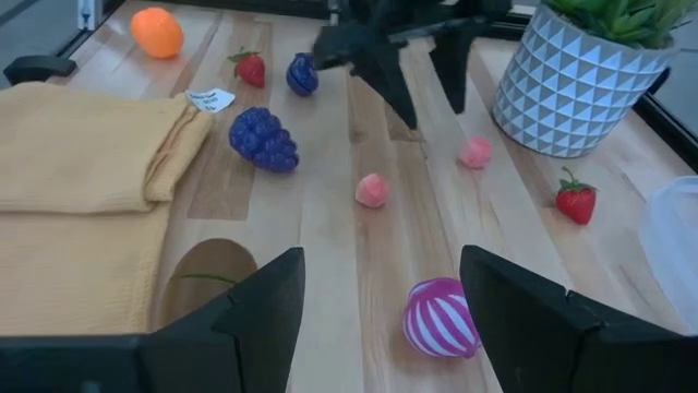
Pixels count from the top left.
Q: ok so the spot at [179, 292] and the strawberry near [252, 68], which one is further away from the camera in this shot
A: The strawberry near [252, 68] is farther.
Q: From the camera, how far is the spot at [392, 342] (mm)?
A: The camera is 233 mm from the spot at [392, 342].
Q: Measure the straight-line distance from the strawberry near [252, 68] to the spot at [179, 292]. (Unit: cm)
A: approx 28.2 cm
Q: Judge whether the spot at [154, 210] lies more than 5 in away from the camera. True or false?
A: True.
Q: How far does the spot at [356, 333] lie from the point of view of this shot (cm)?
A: Somewhere near 23.4 cm.
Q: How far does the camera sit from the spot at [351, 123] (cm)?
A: 38.6 cm or so.
